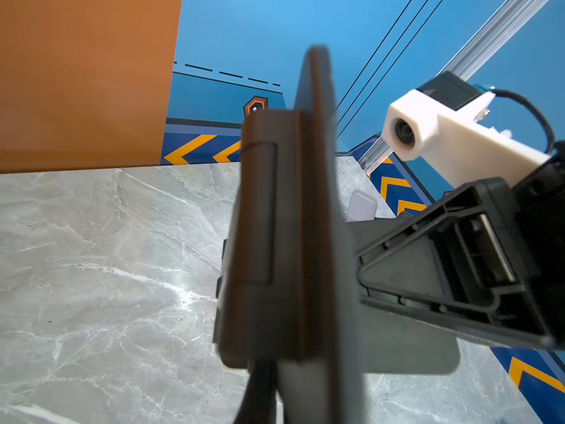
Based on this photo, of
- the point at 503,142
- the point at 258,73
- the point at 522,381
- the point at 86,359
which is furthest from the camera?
the point at 522,381

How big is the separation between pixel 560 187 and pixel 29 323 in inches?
14.86

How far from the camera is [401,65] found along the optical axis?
1.526 feet

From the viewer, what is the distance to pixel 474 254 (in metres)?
0.110

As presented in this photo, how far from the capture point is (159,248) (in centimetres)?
30.6

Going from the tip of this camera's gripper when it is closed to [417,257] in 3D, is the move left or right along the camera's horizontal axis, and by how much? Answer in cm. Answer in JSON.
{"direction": "right", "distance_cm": 6.8}

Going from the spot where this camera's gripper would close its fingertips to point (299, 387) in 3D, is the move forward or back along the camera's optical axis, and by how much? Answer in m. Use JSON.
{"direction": "back", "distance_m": 0.048}

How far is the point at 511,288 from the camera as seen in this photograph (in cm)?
9.7

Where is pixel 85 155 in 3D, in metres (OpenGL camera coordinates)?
(-0.264, 0.071, -0.315)

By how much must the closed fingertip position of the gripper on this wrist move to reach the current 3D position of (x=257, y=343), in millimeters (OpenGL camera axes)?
(-4, 25, 50)

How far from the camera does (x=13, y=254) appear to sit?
23.6cm

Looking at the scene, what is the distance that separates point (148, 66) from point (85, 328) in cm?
26.6

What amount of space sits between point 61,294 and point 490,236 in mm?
347

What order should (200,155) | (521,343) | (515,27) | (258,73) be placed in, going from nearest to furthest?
(521,343) → (258,73) → (200,155) → (515,27)

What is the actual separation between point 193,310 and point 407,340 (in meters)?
0.248

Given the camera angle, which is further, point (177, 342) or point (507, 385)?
point (507, 385)

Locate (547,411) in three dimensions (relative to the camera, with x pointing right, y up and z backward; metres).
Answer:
(0.558, -0.392, -0.509)

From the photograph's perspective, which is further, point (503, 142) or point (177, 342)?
point (177, 342)

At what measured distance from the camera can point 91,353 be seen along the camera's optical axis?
0.226 meters

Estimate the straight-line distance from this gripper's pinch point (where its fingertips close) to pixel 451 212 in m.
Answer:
0.096

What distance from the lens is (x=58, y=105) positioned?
25.4 centimetres

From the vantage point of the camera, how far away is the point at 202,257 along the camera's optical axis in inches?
12.84

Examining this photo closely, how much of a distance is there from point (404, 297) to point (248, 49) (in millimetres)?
316

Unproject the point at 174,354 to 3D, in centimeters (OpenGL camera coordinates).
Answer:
(-11.6, -14.3, -25.5)

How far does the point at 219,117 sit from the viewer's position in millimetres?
366

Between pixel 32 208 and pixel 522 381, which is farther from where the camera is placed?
pixel 522 381

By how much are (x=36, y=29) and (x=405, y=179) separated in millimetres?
737
